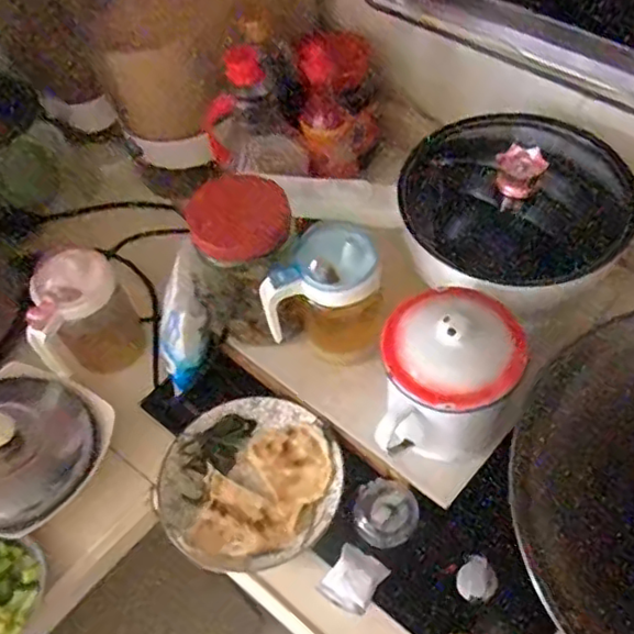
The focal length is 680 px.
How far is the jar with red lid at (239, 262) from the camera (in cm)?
67.7
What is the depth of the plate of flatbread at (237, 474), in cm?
67.7
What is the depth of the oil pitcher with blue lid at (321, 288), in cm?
67.3
